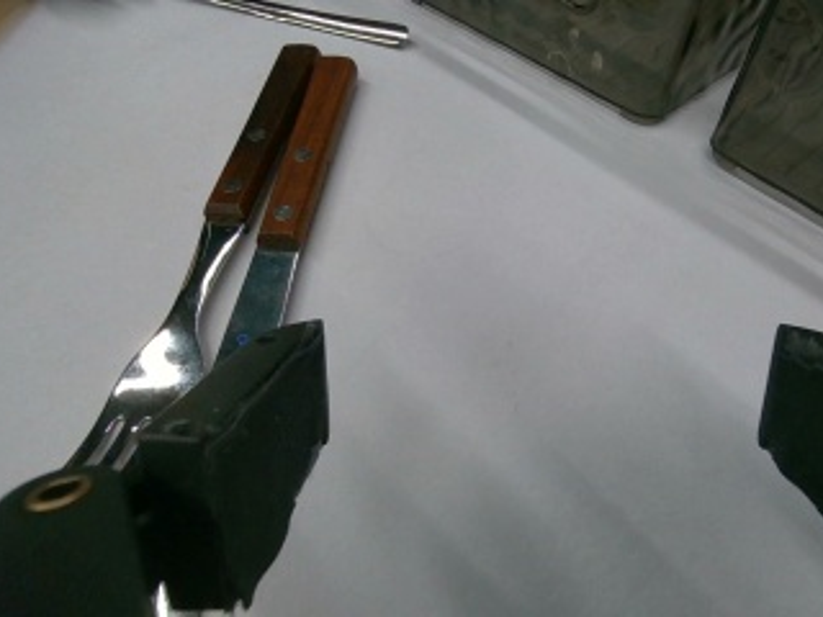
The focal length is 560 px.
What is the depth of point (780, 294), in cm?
16.7
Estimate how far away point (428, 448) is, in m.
0.135
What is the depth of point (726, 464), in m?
0.134
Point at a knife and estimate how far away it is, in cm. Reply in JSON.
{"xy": [320, 122], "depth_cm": 19.5}
